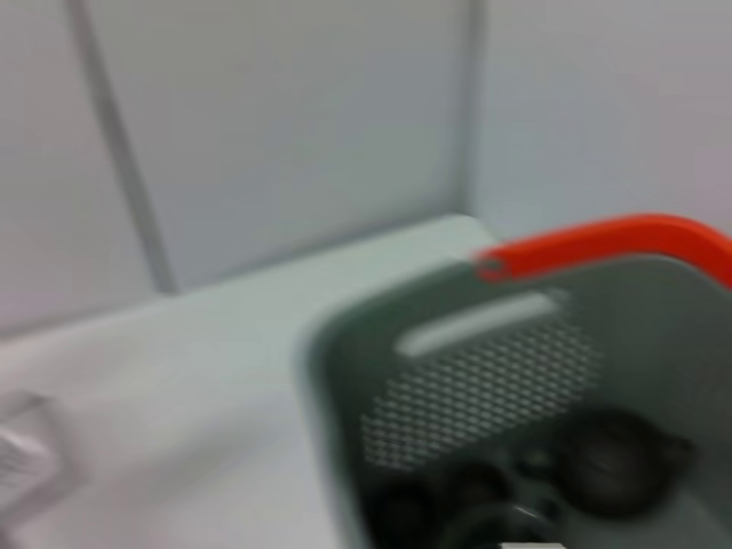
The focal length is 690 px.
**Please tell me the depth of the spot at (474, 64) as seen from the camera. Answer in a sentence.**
It's about 66.6 cm away.

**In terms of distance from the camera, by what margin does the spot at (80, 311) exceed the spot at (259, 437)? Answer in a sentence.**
It's 12.5 cm farther away.

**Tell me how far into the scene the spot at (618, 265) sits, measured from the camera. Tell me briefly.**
Somewhere near 43.2 cm.

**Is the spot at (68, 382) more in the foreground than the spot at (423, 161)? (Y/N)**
Y

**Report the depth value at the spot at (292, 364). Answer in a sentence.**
It's roughly 60.3 cm from the lens.

